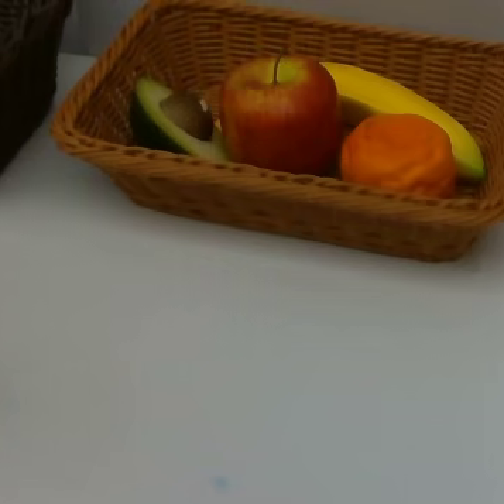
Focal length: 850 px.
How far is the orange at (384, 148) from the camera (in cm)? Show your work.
Actual size ~ 7.0 cm
Edge pixels: (345, 142), (455, 161)
Apparent size = sqrt((455 - 345)**2 + (161 - 142)**2) = 112 px
Distance = focal length * actual size / apparent size = 850 * 7.0 / 112 = 53.1 cm
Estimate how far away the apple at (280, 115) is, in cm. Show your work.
Actual size ~ 7.5 cm
Edge pixels: (222, 115), (339, 115)
Apparent size = 339 - 222 = 117 px
Distance = focal length * actual size / apparent size = 850 * 7.5 / 117 = 54.5 cm
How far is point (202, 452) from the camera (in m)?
0.450
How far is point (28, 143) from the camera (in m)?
0.620
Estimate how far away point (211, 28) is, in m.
0.627
